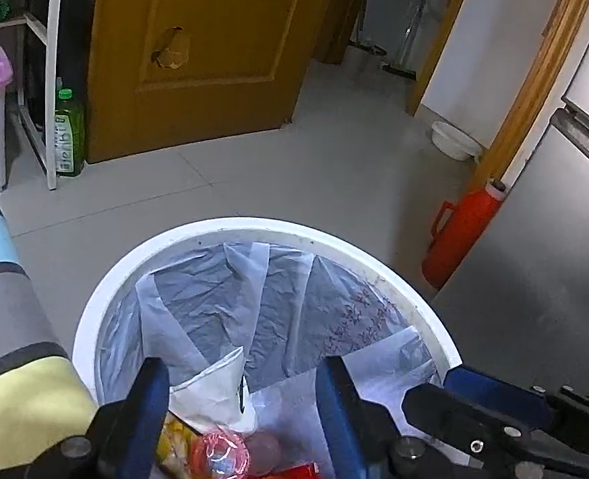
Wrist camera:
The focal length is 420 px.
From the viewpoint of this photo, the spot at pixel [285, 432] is 36.0 centimetres away.
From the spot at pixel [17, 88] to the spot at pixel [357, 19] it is 235.9 centimetres.
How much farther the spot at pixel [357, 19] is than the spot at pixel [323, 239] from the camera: 233.3 centimetres.
